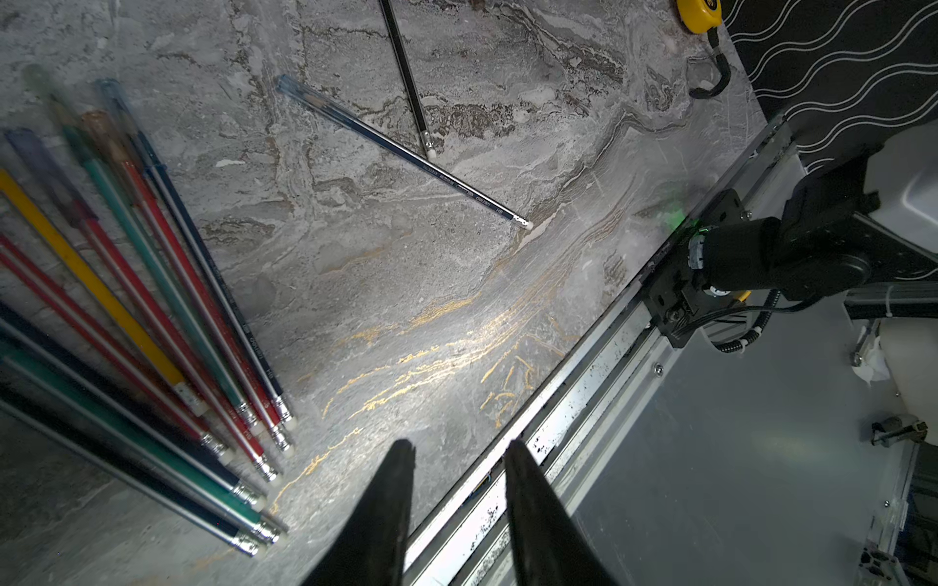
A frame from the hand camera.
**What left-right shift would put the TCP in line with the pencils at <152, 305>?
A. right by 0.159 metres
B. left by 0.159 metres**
B

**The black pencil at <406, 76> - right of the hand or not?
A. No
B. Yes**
A

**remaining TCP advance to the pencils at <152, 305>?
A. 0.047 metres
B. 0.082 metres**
B

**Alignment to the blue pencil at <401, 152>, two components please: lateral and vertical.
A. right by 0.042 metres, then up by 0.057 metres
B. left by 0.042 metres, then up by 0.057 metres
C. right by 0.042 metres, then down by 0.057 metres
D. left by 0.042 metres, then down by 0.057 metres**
B

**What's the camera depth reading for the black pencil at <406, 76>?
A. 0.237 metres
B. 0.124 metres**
A

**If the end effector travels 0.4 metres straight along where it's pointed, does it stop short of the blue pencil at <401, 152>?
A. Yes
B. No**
B

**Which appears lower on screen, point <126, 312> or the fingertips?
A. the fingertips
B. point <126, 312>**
A

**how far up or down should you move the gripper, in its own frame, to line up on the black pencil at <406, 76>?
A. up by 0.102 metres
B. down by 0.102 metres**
A

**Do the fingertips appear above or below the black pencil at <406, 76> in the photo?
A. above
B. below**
B

